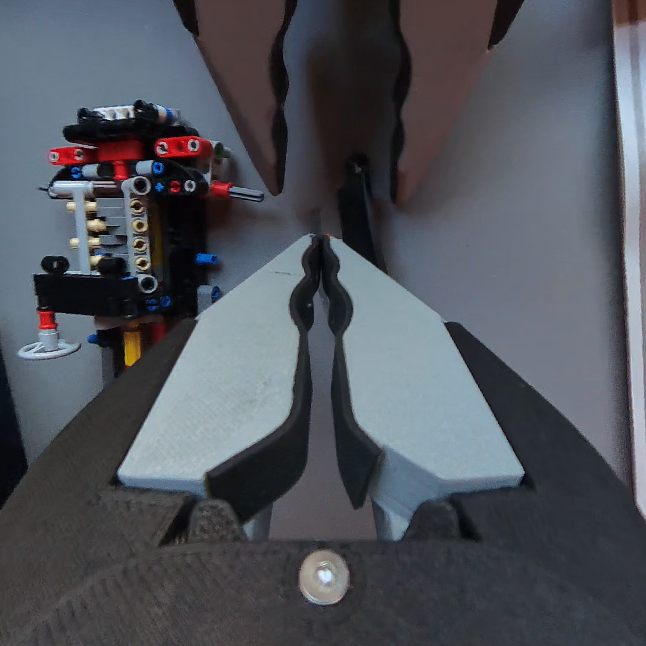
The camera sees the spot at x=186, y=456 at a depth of 7 centimetres.
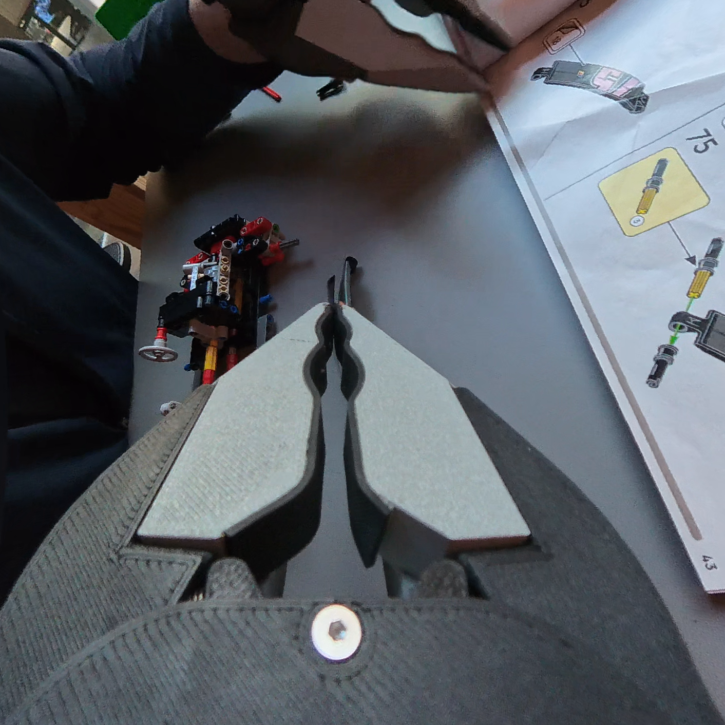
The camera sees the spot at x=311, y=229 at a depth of 28 centimetres.
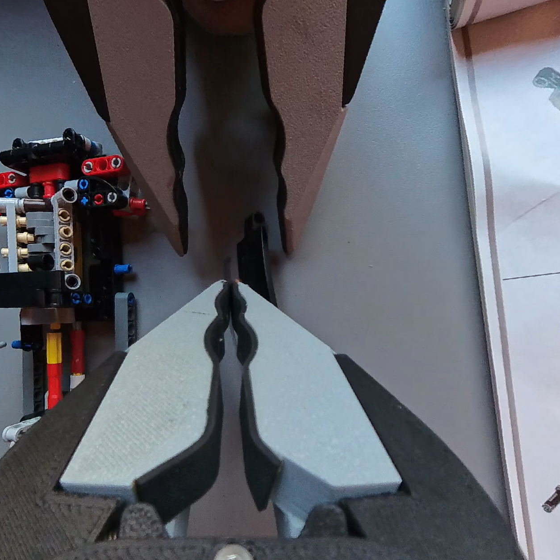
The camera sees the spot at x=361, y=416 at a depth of 8 centimetres.
